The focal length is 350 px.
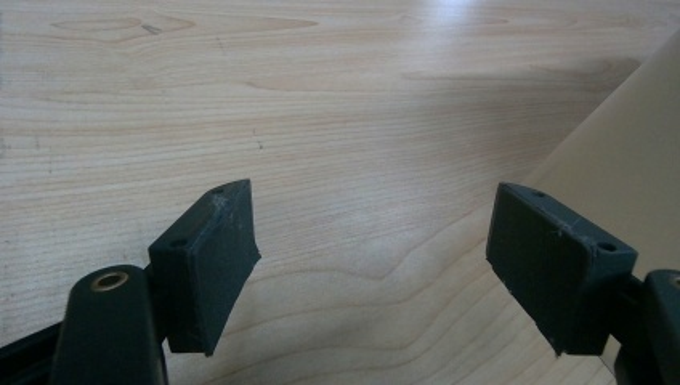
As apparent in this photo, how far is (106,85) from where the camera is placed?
0.15 meters

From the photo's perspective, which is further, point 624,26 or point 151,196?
point 624,26

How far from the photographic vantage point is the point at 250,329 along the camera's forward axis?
111 mm

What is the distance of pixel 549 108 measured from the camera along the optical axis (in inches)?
9.00

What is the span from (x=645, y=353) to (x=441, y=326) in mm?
71

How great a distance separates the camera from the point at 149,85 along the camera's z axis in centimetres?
15.7

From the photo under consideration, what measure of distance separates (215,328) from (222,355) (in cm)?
4.0

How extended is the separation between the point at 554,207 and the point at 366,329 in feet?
0.23

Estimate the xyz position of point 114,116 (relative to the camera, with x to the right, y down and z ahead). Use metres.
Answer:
(-0.094, -0.032, 0.143)

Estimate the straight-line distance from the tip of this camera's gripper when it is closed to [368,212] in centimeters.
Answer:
3.4

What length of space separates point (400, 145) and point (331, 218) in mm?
59

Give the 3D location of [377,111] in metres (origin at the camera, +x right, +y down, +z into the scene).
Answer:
(0.020, -0.043, 0.185)

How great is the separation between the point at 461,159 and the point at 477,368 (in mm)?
99

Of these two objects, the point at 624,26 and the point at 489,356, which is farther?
the point at 624,26

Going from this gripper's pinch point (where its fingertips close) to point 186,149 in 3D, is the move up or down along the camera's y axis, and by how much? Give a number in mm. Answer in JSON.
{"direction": "up", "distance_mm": 25}

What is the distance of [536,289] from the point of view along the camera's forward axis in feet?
0.27

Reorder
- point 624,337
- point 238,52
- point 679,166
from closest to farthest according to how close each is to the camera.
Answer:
point 624,337 < point 679,166 < point 238,52

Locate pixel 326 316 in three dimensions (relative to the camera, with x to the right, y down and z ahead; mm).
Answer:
(-5, 42, 119)

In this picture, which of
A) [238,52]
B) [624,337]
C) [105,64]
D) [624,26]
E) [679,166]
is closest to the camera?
[624,337]

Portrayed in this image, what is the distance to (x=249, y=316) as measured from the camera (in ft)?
0.37

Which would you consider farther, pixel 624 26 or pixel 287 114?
pixel 624 26

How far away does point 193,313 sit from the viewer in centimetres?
6.7

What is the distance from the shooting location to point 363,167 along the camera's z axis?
161 mm

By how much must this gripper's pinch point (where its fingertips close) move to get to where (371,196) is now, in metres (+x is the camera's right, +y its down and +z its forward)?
(0.004, -0.006, 0.039)

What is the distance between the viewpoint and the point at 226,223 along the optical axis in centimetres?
7.9

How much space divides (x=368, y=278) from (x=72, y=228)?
10.3 centimetres

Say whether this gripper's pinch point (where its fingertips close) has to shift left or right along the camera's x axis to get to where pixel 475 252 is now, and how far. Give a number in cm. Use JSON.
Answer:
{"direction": "right", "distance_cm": 4.9}
